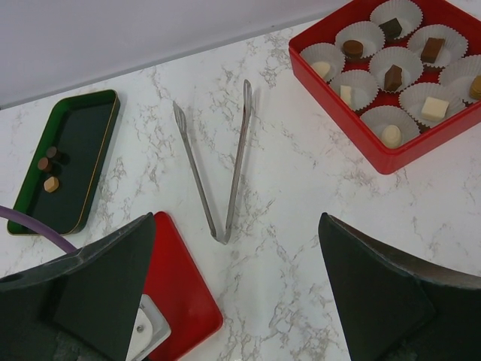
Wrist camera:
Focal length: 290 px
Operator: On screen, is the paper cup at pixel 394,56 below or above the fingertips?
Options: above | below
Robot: above
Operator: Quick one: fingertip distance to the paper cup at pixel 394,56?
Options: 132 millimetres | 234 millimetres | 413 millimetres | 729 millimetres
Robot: 413 millimetres
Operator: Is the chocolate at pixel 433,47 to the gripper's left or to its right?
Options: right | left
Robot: right
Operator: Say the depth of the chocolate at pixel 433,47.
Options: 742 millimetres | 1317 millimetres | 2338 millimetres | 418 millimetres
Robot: 418 millimetres
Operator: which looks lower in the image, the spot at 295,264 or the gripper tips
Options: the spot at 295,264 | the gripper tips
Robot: the spot at 295,264
